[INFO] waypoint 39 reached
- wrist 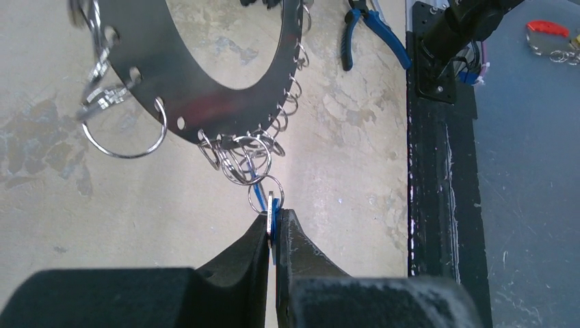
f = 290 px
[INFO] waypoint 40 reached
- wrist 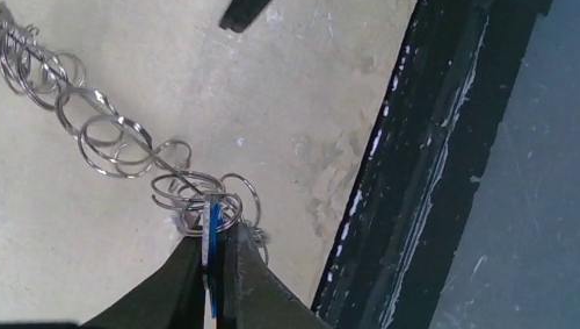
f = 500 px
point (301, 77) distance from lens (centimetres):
32.9
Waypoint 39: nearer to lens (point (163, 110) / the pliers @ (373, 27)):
point (163, 110)
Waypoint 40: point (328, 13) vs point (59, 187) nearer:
point (59, 187)
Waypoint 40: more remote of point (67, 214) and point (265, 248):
point (265, 248)
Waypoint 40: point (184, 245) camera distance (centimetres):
12.1
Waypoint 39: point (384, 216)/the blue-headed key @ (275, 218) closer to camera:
blue-headed key @ (275, 218)
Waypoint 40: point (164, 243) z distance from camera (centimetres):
30.4
